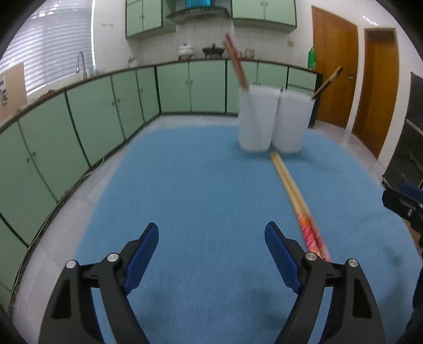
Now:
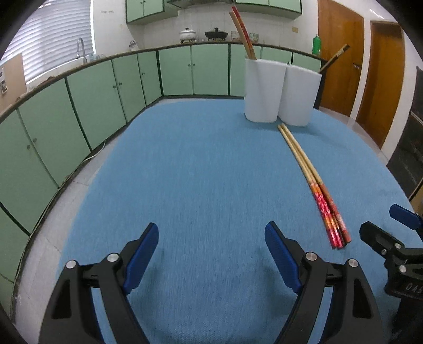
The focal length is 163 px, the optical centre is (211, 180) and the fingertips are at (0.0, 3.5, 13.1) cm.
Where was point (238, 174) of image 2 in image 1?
[229, 207]
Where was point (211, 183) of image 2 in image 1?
[204, 215]
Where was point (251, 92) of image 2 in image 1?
[245, 122]
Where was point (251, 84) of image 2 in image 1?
[244, 114]
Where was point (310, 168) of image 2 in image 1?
[299, 200]
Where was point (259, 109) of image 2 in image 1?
[252, 137]
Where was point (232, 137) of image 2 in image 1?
[225, 168]
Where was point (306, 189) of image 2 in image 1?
[294, 221]
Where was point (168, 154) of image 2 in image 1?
[164, 181]
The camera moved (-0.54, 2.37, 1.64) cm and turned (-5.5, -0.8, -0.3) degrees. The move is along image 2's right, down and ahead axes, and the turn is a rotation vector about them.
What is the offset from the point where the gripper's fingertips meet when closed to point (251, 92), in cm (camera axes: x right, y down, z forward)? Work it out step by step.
Same point in image 1: (245, 122)
Lens distortion: too large to triangulate
Estimated depth ≈ 25.6 cm
Right of the camera ≈ 7.3 cm
Down from the camera ≈ -15.7 cm
Offset = (right, down, depth) − fingertips = (7.3, -15.7, 25.6) − (0.0, 3.5, 13.1) = (7.3, -19.2, 12.5) cm
Would the fingertips close on that exact spot? no
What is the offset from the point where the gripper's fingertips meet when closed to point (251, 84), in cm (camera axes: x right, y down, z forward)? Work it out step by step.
Same point in image 1: (244, 114)
Lens distortion: too large to triangulate
Estimated depth ≈ 24.5 cm
Right of the camera ≈ 7.1 cm
Down from the camera ≈ -16.9 cm
Offset = (right, down, depth) − fingertips = (7.1, -16.9, 24.5) − (0.0, 3.5, 13.1) = (7.1, -20.4, 11.4) cm
Would the fingertips close on that exact spot? no
